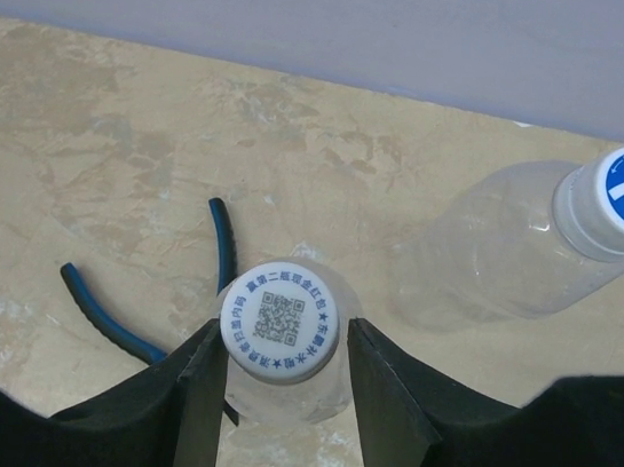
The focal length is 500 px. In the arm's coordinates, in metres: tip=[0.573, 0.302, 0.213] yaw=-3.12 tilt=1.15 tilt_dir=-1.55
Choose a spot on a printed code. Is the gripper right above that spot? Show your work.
Printed code: at (278, 316)
Where the gripper would land: (288, 333)
Offset right in the picture ≈ -0.002 m
Offset up in the picture ≈ 0.000 m
Picture right, in the arm's axes = (cos(yaw), sin(yaw)) = (cos(-3.12), sin(-3.12)) = (-1.000, -0.022)
Picture up, in the arm's axes = (-sin(yaw), cos(yaw)) = (0.022, -1.000)
Move = offset right × picture right + offset up × picture up = -0.002 × (-1.000, -0.022) + 0.000 × (0.022, -1.000) = (0.002, 0.000) m
New position = tip + move = (0.573, 0.302) + (0.002, 0.000) = (0.575, 0.302) m
Distance to move = √(0.002² + 0.000²) = 0.002 m
Lined up (within 0.02 m)? 0.002 < 0.02, so yes
